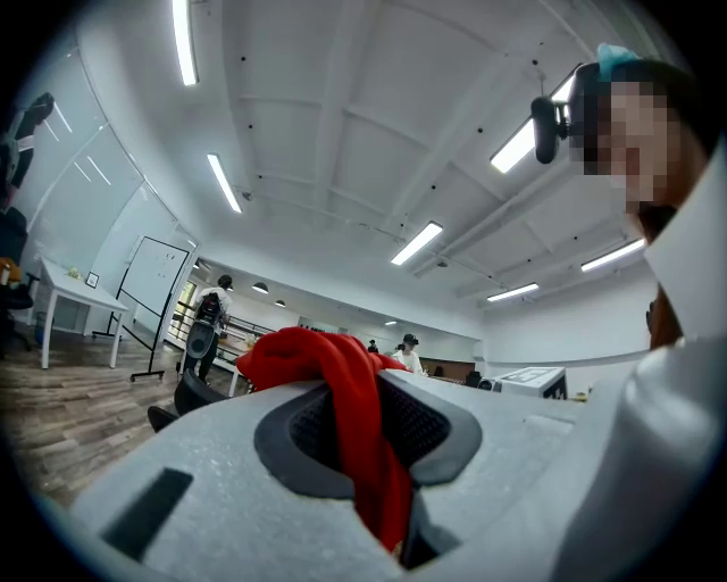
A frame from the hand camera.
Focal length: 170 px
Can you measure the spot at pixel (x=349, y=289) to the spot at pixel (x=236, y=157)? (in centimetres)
It's about 368.3 cm.
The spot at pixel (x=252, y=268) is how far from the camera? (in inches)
Approximately 144.1 in.
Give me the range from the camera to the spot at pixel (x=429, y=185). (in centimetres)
Maybe 242.7 cm.
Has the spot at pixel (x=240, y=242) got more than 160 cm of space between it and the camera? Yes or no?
Yes.
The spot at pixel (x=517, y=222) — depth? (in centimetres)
237.6 cm.
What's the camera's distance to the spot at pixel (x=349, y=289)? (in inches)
That's 168.0 in.
